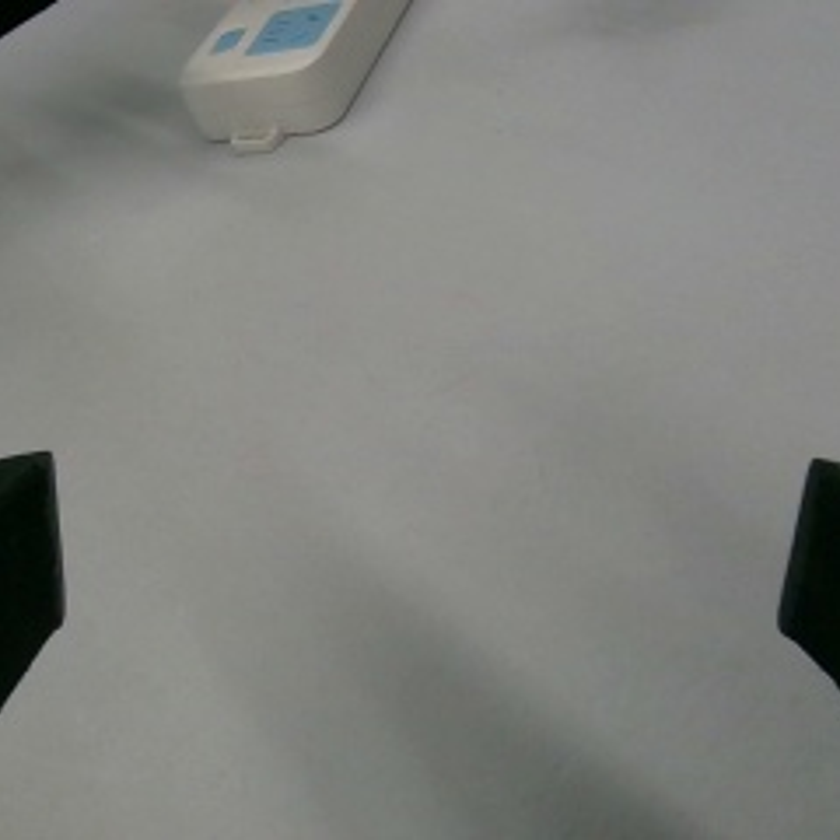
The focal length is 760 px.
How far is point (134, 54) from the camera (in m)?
0.433
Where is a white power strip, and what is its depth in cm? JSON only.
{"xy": [278, 68], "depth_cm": 29.2}
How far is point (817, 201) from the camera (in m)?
0.201
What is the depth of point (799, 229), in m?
0.197
